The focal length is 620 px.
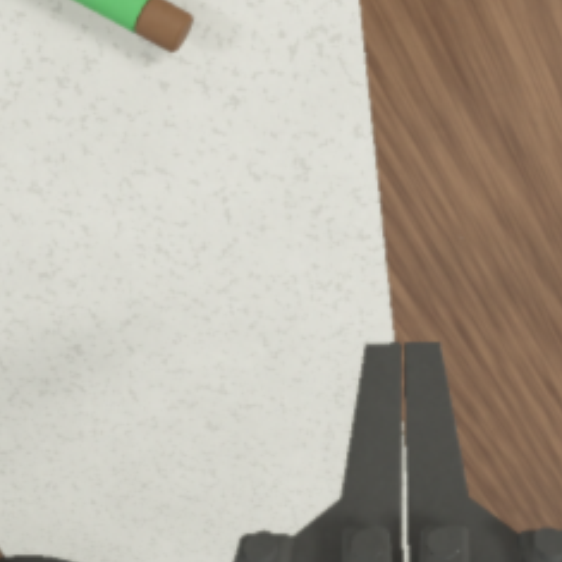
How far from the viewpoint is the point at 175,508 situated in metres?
0.377

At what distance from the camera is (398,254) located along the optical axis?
241 mm

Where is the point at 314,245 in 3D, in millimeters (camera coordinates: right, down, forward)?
(15, -15, 245)

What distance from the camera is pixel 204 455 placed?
13.50 inches

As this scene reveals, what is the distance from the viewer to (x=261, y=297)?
0.268m

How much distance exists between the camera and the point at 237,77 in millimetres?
206

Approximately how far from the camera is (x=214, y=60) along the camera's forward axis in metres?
0.204

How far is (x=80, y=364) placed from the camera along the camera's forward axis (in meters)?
0.314

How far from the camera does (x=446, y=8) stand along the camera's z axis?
176mm

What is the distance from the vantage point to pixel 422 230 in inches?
9.12
